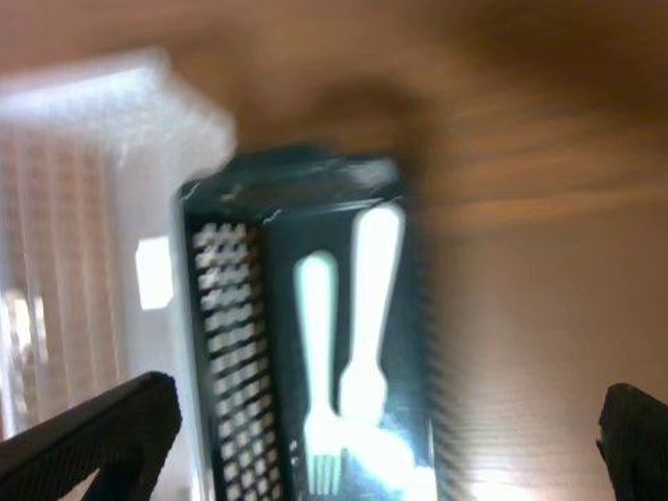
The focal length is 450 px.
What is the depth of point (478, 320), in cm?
29.8
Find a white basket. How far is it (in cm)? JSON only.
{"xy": [98, 131], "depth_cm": 29.1}
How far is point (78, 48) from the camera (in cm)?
34.8
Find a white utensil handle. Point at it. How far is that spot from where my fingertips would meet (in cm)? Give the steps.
Where the fingertips would meet: pixel (384, 414), depth ≈ 9.5 cm
White utensil handle: pixel (316, 266), depth ≈ 30.9 cm
Ahead = object depth - fingertip depth = 30.9 - 9.5 = 21.4 cm
Right of the fingertips ≈ -4.7 cm
Down from the fingertips ≈ -2.3 cm
Total distance = √(ahead² + right² + down²) = √(21.4² + (-4.7)² + (-2.3)²) = 22.0 cm
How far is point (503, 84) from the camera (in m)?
0.294
